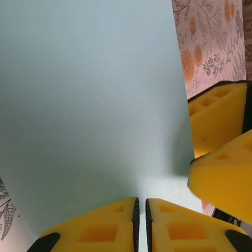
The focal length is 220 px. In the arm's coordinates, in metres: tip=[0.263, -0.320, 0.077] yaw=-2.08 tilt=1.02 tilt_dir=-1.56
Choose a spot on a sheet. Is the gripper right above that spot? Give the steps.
Sheet: at (80, 86)
Spot straight below the gripper: (56, 185)
Offset right in the image ≈ -0.023 m, after correcting for the viewing angle (in raw pixels, the point is right of the landing spot)
Offset up in the image ≈ 0.049 m
Image right, in the arm's axes = (cos(yaw), sin(yaw)) = (cos(-2.08), sin(-2.08)) = (-0.487, -0.873)
Image up, in the arm's axes = (-sin(yaw), cos(yaw)) = (0.873, -0.487)
Move = offset right · image right + offset up · image up = -0.023 · (-0.487, -0.873) + 0.049 · (0.873, -0.487) = (0.054, -0.004) m
Target = tip + move = (0.263, -0.320) + (0.054, -0.004) = (0.317, -0.324) m
Distance to move = √(0.054² + (-0.004)²) = 0.054 m
Lined up (within 0.02 m)? 0.054 ≥ 0.02, so no
